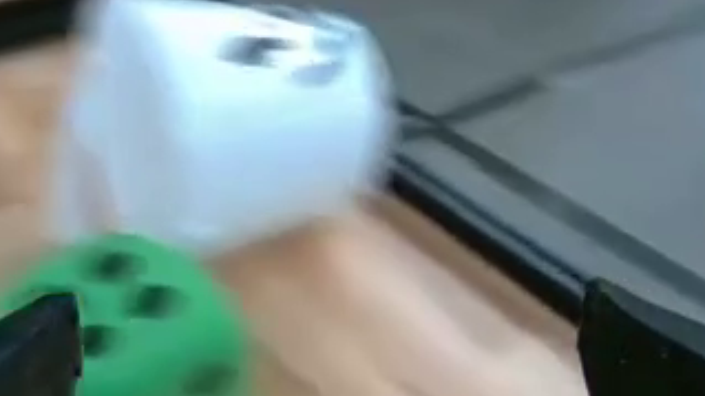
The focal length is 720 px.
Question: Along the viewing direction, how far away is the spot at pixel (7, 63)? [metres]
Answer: The camera is 0.551m from the spot at pixel (7, 63).

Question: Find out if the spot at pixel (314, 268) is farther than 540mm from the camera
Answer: nope

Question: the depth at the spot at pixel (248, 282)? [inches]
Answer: Roughly 14.7in from the viewpoint.

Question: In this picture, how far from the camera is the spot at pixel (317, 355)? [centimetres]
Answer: I'd estimate 34.0cm.

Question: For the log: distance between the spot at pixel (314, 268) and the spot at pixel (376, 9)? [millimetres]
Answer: Roughly 2396mm in a straight line.

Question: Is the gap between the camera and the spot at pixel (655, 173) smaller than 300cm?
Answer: yep

